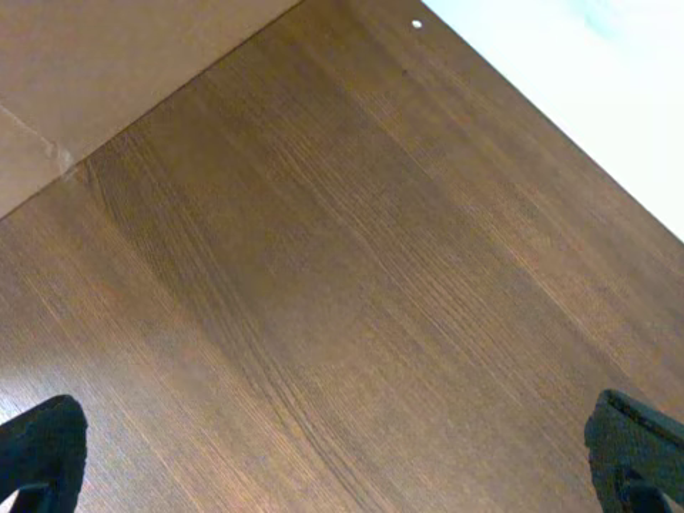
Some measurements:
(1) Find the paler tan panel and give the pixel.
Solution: (x=29, y=71)
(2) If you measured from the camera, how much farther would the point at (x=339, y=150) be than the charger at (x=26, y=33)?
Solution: I don't see the charger anywhere in the frame.
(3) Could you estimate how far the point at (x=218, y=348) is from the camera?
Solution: Close to 44.4 cm.
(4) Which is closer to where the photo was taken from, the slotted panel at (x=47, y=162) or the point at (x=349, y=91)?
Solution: I don't see the slotted panel anywhere in the frame.
